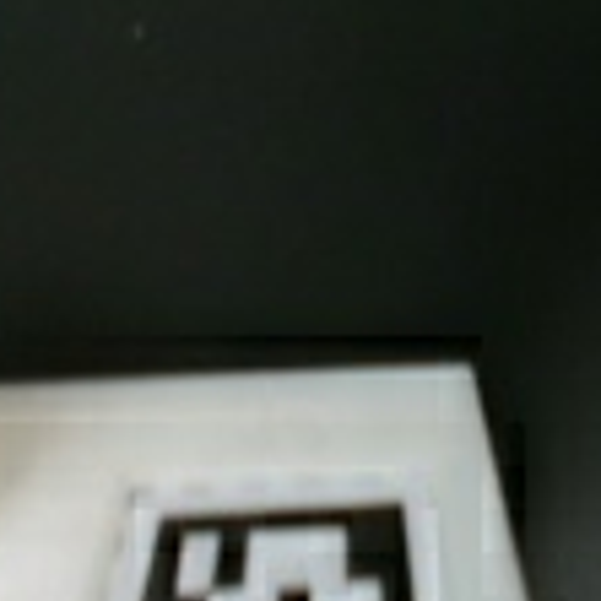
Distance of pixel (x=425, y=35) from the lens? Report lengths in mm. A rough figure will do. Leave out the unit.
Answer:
83
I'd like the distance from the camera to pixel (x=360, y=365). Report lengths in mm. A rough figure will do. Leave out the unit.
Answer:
89
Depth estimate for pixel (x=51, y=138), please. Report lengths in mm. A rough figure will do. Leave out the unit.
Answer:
86
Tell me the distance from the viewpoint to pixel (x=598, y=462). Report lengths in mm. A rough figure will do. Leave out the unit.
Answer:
90
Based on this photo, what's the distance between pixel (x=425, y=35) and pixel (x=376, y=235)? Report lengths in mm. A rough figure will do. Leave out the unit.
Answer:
12
